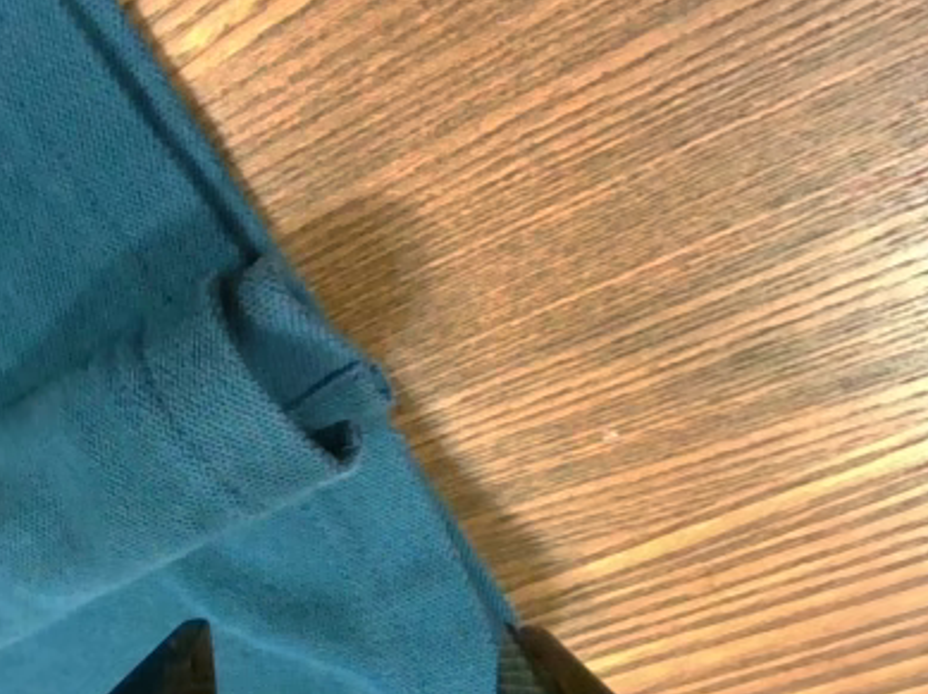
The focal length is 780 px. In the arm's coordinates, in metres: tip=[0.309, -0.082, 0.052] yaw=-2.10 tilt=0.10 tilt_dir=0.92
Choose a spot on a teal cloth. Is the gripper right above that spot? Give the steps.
Teal cloth: pixel (8, 440)
Where the gripper would land: (407, 417)
Offset right in the image ≈ -0.081 m
Offset up in the image ≈ -0.006 m
Image right, in the arm's axes = (cos(yaw), sin(yaw)) = (cos(-2.10), sin(-2.10)) = (-0.505, -0.863)
Image up, in the arm's axes = (-sin(yaw), cos(yaw)) = (0.863, -0.505)
Move = offset right × image right + offset up × image up = -0.081 × (-0.505, -0.863) + (-0.006) × (0.863, -0.505) = (0.036, 0.073) m
Goal = tip + move = (0.309, -0.082) + (0.036, 0.073) = (0.345, -0.009) m
Distance to move = √(0.036² + 0.073²) = 0.081 m
Lined up (within 0.02 m)? 0.081 ≥ 0.02, so no
